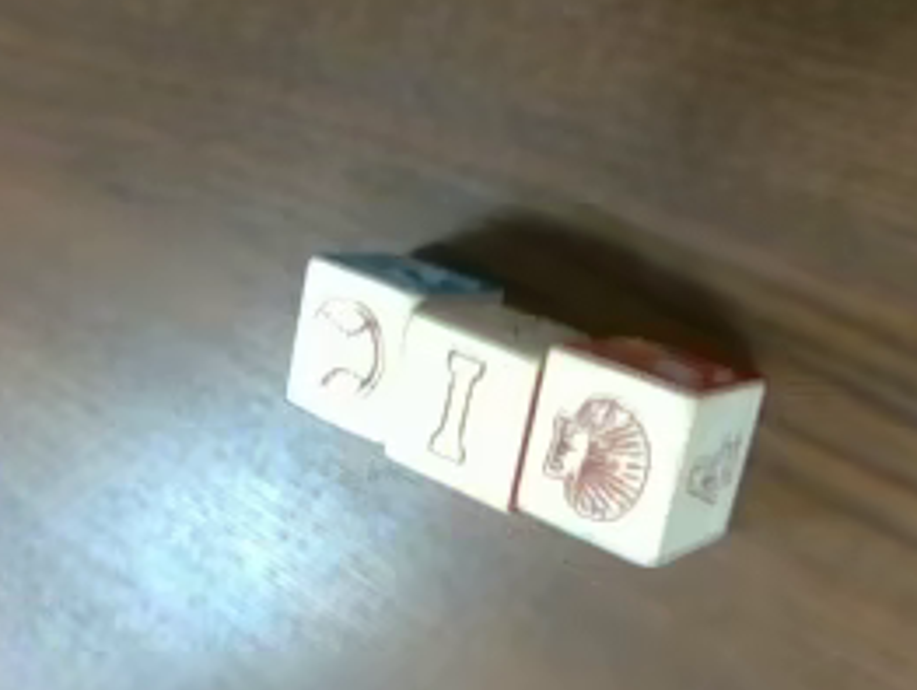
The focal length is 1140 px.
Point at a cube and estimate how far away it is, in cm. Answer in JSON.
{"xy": [645, 415], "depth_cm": 18.3}
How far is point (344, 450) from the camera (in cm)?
26.4
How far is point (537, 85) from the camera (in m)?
0.224
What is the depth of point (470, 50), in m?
0.233
